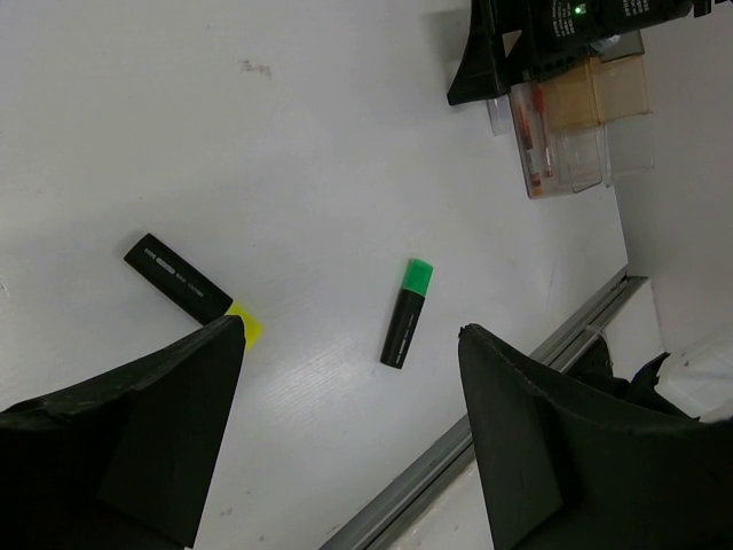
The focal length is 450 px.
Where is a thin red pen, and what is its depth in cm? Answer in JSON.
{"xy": [537, 116], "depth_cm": 58.0}
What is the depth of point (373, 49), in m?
0.417
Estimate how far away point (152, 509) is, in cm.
8.9
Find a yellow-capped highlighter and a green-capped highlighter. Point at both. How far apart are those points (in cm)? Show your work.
Yellow-capped highlighter: at (190, 287), depth ≈ 30.2 cm
Green-capped highlighter: at (406, 313), depth ≈ 42.2 cm
Gap in the image plane ≈ 15.8 cm
Depth gap = 42.2 - 30.2 = 12.0 cm
Distance = √(gap in the image plane² + depth gap²) = √(15.8² + 12.0²) = 19.8 cm
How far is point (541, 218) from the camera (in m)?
0.586
